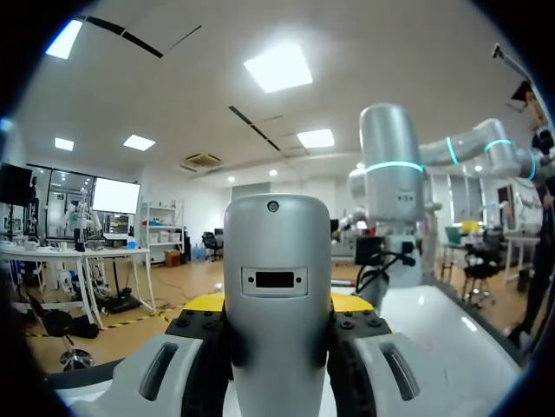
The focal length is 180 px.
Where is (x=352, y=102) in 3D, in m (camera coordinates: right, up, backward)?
(0.991, 1.572, -2.094)

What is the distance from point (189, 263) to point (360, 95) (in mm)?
5111

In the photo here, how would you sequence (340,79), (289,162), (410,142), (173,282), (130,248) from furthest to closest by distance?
1. (289,162)
2. (173,282)
3. (340,79)
4. (130,248)
5. (410,142)

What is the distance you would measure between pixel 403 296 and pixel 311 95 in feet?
7.928

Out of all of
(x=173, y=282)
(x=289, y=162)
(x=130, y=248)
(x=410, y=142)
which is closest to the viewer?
(x=410, y=142)

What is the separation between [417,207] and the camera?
0.200 metres

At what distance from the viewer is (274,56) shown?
50.98 inches

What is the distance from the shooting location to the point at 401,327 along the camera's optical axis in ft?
0.948

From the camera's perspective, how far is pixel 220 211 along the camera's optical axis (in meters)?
5.795

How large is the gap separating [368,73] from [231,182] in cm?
492.2

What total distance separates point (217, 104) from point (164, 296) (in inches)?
109.54

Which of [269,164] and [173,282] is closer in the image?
[173,282]

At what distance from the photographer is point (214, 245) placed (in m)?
4.891

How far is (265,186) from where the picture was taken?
5.606 m

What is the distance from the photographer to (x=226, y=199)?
603.3 cm

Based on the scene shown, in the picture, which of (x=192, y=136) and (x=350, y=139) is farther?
(x=350, y=139)

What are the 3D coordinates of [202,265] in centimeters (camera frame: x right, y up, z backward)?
(-202.2, -128.2, -426.3)

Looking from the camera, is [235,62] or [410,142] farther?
[235,62]

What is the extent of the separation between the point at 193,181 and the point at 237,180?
135.4 centimetres

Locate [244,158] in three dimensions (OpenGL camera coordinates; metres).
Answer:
(-0.874, 1.341, -4.166)

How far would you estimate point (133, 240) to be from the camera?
4.842 ft

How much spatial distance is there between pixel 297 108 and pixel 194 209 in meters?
4.160

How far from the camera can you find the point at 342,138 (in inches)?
125.29
